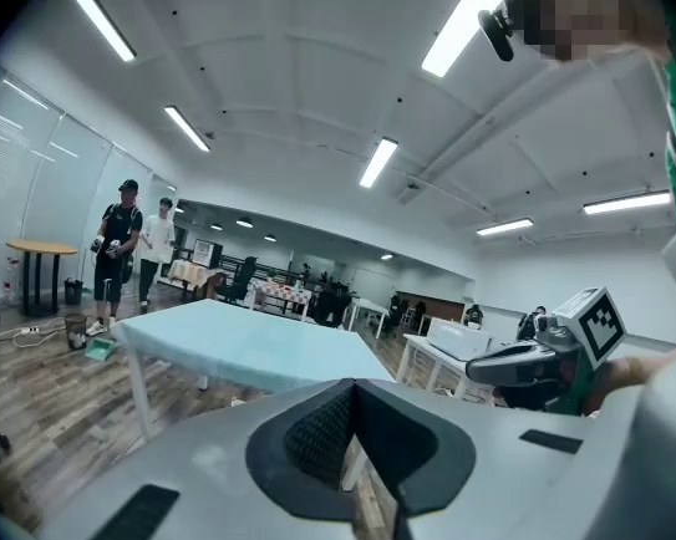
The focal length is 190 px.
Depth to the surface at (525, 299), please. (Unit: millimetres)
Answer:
Depth: 2935 millimetres.
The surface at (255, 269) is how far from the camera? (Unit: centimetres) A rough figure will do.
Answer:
Somewhere near 352 centimetres.
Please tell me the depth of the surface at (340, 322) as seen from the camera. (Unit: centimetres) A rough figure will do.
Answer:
That's 318 centimetres.
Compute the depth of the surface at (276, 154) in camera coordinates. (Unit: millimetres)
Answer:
The camera is 3932 millimetres from the surface at (276, 154).
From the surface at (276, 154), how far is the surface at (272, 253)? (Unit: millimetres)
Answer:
About 2503 millimetres.
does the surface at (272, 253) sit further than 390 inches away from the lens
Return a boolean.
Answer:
false
